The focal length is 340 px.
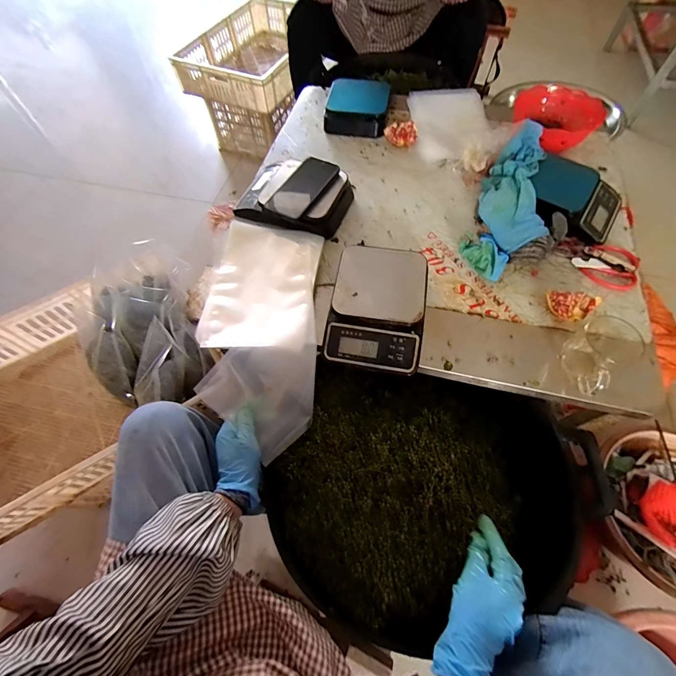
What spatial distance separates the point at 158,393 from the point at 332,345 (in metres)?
0.31

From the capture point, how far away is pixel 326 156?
0.80 meters

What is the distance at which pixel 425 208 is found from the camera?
0.71m

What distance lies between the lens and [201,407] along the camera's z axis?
0.68 meters

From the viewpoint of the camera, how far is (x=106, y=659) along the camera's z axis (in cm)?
31.8

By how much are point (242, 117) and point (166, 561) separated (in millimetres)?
1606

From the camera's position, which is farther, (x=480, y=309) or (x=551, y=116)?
(x=551, y=116)

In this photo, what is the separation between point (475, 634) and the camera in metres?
0.36

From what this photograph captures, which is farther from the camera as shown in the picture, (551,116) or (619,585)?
(551,116)

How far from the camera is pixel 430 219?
687mm

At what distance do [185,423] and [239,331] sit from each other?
157mm

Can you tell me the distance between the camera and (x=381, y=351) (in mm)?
527

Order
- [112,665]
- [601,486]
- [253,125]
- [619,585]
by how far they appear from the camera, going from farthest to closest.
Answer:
[253,125] → [619,585] → [601,486] → [112,665]

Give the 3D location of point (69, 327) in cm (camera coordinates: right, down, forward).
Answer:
(-62.5, -2.3, 78.3)

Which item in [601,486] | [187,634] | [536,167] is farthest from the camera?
[536,167]

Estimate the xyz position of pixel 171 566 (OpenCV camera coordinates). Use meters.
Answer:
(-0.182, 0.250, 0.368)

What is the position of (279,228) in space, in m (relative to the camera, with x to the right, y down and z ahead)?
(-0.117, -0.218, 0.670)

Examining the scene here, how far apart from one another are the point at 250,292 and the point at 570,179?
2.154 ft

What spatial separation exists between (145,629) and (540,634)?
0.44m

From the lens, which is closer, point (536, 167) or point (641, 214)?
point (536, 167)

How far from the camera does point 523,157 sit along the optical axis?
65.6 cm

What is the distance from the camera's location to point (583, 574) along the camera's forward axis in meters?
0.68

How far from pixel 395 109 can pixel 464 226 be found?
1.442 feet
